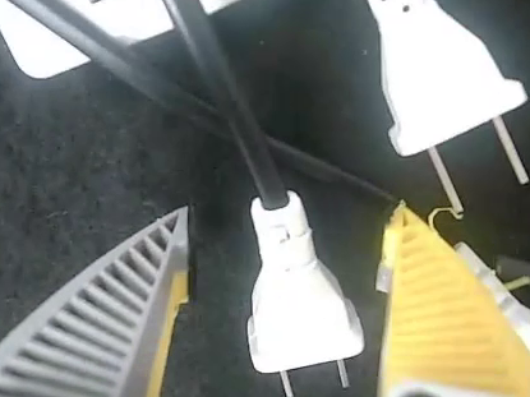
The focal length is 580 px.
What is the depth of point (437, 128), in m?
0.091
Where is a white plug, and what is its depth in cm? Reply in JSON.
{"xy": [446, 87], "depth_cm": 8.9}
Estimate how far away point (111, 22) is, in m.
0.094
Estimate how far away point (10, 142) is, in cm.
12.3
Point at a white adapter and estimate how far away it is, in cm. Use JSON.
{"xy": [304, 324], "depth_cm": 11.4}
